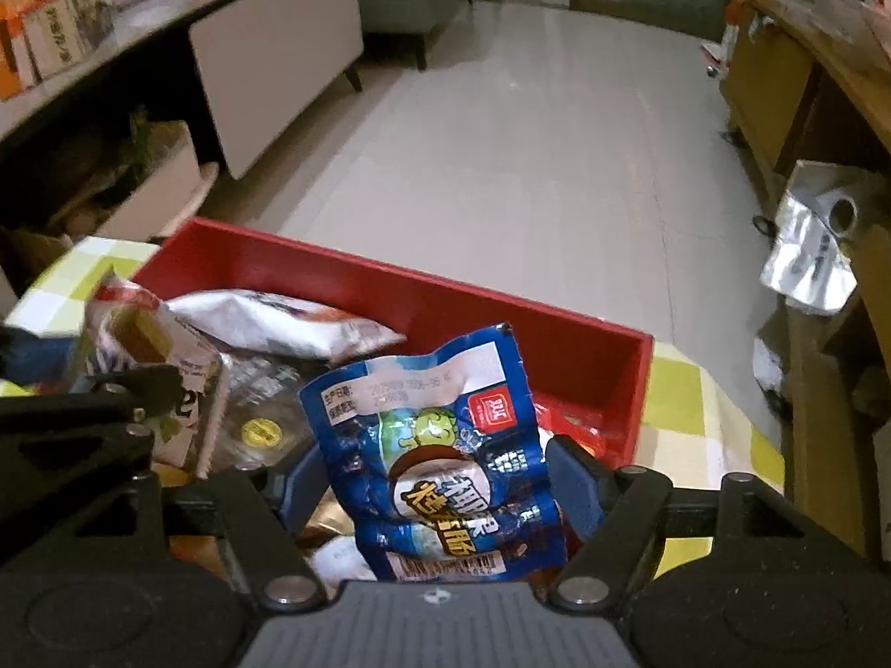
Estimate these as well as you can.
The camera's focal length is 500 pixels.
[INFO] estimated width of the red label seen at (492, 410): 0.4 inches
[INFO] the blue sausage pack seen at (430, 442) → the red label seen at (492, 410) length: 0.7 inches
[INFO] the blue sausage pack camera distance: 5.2 inches
[INFO] the red label seen at (492, 410) camera distance: 5.2 inches
